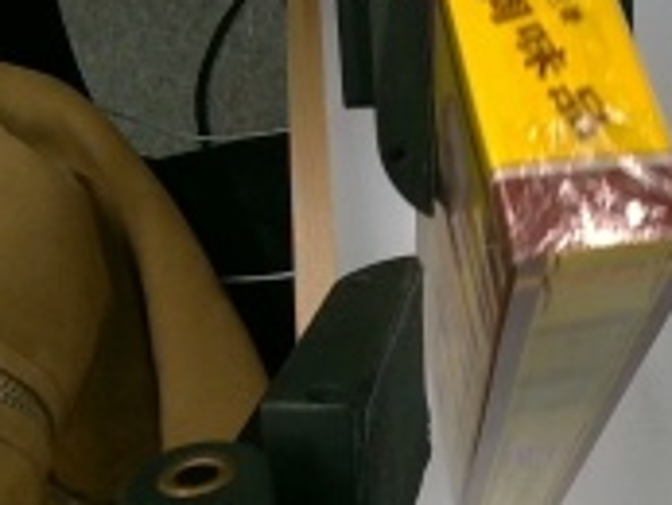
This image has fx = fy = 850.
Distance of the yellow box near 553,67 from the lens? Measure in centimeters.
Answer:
10.1 centimeters
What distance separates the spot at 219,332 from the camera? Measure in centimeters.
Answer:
30.5 centimeters
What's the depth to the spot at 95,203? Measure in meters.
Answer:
0.329 meters
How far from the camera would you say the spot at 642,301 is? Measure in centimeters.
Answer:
10.0 centimeters
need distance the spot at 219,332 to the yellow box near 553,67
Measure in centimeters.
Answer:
22.0 centimeters
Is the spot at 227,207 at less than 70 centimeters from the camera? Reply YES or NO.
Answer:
YES
